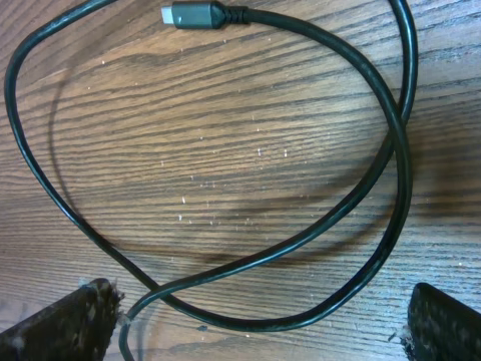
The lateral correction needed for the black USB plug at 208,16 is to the left.
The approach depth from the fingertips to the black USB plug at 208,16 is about 8 cm.
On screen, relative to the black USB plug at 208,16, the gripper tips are lower.
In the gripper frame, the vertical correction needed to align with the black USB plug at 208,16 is 8 cm up.
